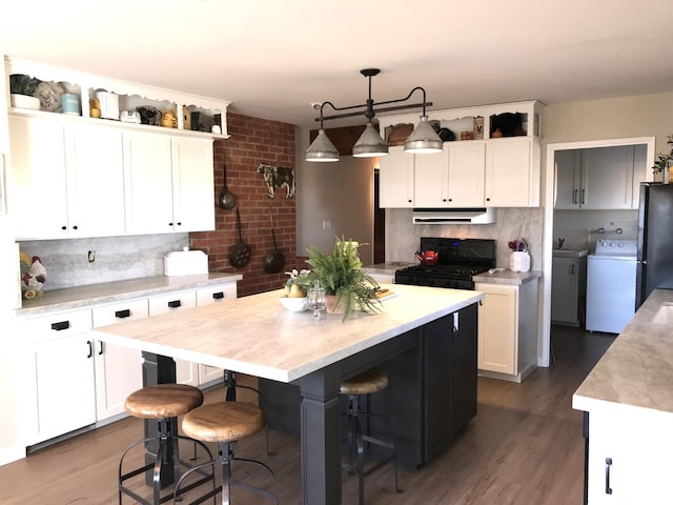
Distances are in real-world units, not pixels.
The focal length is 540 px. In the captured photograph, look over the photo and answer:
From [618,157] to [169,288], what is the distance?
4998 millimetres

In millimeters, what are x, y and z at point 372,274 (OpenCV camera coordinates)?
(342, 203, 5133)

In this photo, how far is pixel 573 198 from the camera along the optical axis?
6395 mm

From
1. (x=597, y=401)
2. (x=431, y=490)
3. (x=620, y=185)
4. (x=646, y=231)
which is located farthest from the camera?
(x=620, y=185)

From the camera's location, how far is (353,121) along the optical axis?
5652mm

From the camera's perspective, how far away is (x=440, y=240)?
5449 millimetres

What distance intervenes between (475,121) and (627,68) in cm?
149

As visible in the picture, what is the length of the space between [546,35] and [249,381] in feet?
10.9

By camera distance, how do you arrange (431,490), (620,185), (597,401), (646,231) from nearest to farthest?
(597,401) → (431,490) → (646,231) → (620,185)

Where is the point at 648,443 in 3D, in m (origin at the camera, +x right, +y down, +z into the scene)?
(0.90, 0.55, 1.57)

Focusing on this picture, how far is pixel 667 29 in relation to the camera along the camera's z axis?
2.74 m

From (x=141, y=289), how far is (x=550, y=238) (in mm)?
3470

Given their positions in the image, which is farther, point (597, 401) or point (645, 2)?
point (645, 2)

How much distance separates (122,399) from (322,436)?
2.24 metres

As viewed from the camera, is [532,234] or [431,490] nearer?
[431,490]

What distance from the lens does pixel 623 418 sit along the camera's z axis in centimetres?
159

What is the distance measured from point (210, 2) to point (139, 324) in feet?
4.96

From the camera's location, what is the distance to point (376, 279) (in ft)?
16.8

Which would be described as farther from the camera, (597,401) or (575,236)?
(575,236)

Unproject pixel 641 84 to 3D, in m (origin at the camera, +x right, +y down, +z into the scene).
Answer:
(2.25, -1.24, 4.01)

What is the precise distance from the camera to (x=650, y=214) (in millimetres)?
3680

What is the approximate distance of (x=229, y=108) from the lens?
191 inches

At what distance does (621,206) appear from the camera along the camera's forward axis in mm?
6051
